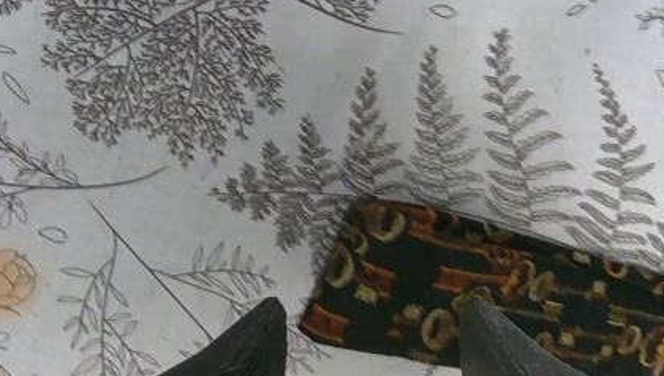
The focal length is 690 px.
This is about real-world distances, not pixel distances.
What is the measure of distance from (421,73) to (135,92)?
0.247ft

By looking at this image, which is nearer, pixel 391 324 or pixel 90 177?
pixel 391 324

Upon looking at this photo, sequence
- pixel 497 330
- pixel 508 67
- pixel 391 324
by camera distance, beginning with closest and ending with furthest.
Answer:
pixel 497 330 → pixel 391 324 → pixel 508 67

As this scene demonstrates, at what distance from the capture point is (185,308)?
19.4 centimetres

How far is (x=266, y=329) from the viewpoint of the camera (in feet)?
0.399

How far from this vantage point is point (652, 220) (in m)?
0.195

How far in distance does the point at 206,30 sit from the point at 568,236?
11.6 centimetres

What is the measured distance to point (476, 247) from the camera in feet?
0.555

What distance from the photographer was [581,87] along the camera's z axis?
18.8cm

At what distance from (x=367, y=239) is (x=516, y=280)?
0.144 feet

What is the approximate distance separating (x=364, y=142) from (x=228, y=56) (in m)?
0.042

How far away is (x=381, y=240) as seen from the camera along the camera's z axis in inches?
6.31

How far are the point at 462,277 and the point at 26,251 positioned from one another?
0.382ft

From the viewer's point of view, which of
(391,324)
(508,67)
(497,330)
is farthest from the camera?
(508,67)

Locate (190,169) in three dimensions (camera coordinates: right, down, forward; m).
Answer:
(-0.038, -0.005, 0.187)

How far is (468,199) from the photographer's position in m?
0.192

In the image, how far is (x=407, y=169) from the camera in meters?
0.189

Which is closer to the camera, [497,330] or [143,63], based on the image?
[497,330]

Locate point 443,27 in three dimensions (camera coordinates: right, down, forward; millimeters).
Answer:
(30, -42, 183)

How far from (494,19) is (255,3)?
6.3cm

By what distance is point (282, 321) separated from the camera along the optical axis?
13.8 centimetres

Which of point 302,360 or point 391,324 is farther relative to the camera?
point 302,360

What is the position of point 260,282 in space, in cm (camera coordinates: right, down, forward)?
(-2.0, 2.7, 19.3)
